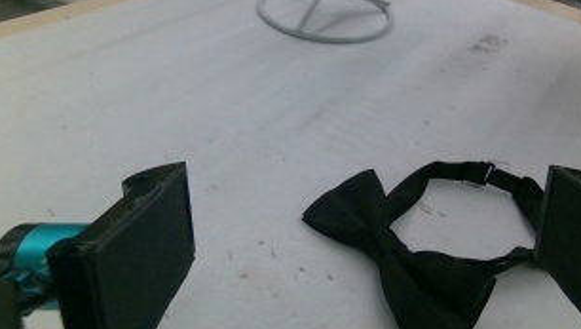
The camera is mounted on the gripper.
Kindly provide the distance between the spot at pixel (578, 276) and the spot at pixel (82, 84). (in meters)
0.31 m.

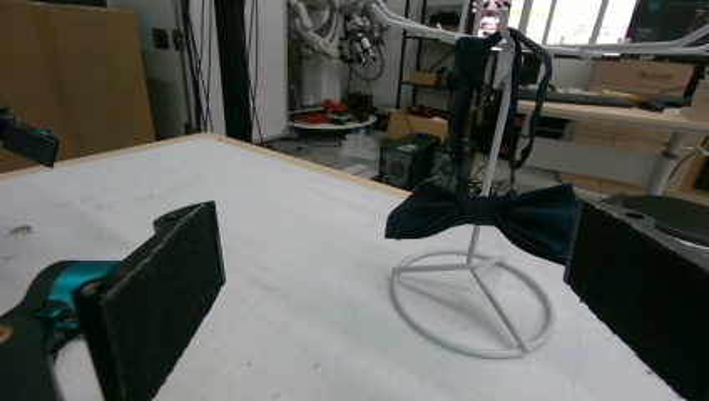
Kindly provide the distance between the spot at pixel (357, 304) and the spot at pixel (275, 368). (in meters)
0.09 m.

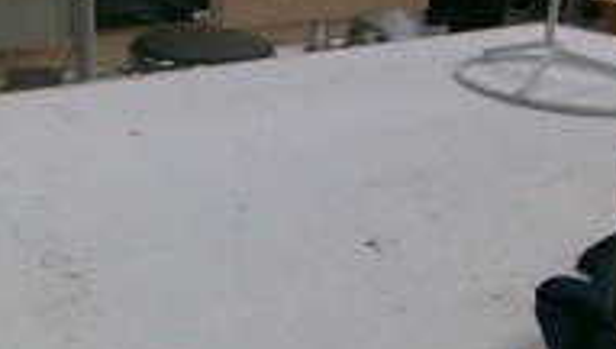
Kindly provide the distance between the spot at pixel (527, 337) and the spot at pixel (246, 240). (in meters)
0.10 m.

